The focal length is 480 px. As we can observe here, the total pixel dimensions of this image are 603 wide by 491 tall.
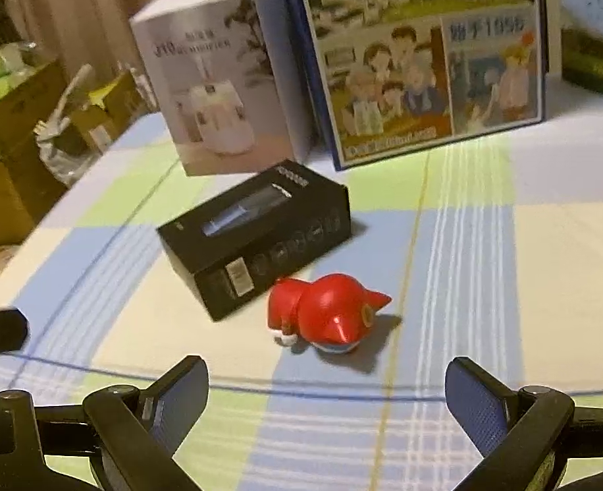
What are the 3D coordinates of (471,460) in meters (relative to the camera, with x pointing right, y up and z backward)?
(0.084, -0.108, -0.220)

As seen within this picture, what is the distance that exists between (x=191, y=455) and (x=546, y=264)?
0.851 feet

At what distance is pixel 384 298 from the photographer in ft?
0.955

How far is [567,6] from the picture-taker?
45.8cm

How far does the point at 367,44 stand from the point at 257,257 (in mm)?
205

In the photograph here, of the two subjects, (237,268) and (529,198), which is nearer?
(237,268)

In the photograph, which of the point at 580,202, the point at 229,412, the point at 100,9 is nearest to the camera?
the point at 229,412

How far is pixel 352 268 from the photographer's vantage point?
0.356m

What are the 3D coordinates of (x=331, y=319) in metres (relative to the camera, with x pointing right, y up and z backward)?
(0.017, -0.041, -0.272)

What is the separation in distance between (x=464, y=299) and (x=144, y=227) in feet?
1.018

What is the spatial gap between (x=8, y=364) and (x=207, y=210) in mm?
219

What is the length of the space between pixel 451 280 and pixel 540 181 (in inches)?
5.47

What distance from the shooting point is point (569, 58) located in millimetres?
496

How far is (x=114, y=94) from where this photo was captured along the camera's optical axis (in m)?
1.051

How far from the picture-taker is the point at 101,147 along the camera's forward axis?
1.076m

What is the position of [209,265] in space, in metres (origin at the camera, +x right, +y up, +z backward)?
(-0.061, -0.013, -0.324)

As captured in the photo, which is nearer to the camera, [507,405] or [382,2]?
[507,405]

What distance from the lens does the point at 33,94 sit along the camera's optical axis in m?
1.116

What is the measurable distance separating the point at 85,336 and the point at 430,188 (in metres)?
0.311

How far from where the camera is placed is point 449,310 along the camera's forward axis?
301 mm

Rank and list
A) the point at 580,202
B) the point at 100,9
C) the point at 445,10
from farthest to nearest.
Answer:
the point at 100,9, the point at 445,10, the point at 580,202

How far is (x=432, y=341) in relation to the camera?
0.287 m

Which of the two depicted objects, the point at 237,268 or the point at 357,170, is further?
the point at 357,170
